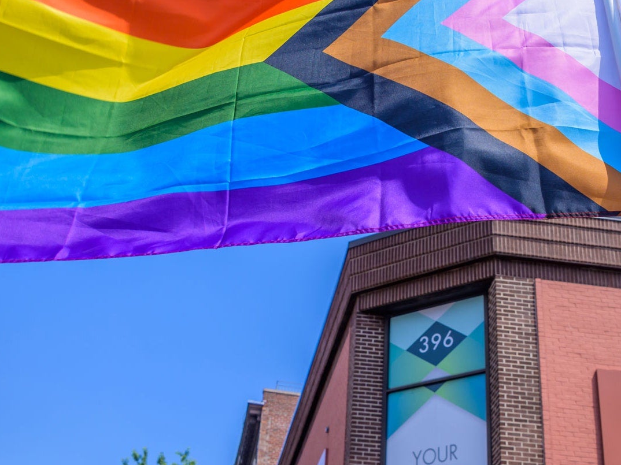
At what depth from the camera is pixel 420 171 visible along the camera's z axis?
6882 mm

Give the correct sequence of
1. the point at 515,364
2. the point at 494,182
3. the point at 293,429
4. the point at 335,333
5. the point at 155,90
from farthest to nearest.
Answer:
the point at 293,429 > the point at 335,333 > the point at 515,364 > the point at 155,90 > the point at 494,182

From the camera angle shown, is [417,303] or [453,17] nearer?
[453,17]

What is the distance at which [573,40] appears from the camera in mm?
7149

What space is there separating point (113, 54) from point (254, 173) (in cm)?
176

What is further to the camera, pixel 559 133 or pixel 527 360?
pixel 527 360

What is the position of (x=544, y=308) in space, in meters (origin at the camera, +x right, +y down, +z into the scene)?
(4.03, 1.30, 17.18)

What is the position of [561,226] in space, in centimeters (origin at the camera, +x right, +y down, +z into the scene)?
(452, -11, 1789)

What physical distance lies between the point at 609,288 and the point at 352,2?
36.4 ft

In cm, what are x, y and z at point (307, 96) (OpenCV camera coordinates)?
(-2, -105, 759)

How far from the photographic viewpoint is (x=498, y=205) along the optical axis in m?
6.55

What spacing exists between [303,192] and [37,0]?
9.61 feet

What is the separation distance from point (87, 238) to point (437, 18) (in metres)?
3.14

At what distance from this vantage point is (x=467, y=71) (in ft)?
23.9

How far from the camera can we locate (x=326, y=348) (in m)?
22.3

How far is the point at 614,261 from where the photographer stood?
1763 cm

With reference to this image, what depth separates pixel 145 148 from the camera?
753cm

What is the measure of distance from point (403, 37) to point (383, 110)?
0.71m

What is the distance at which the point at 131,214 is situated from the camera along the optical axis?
23.3 ft

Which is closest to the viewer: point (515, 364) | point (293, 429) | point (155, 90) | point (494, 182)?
point (494, 182)

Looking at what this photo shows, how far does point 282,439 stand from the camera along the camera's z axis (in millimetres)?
44249

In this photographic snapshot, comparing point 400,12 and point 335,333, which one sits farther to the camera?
point 335,333

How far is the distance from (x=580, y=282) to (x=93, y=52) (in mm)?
11802
